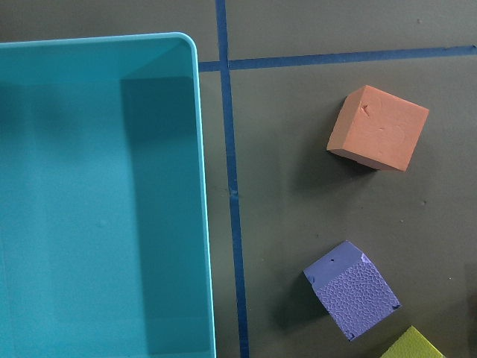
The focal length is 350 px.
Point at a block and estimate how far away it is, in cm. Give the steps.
Position in the image: (378, 127)
Opposite edges: (339, 114), (415, 144)
Size in the image = √((415 − 339)² + (144 − 114)²) = 82 px
Real size ≈ 7.7 cm
Distance from the camera = focal length × real size ÷ size in the image = 350 × 7.7 ÷ 82 = 32.9 cm
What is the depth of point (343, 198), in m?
0.379
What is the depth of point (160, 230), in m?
0.378
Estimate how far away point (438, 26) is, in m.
0.364
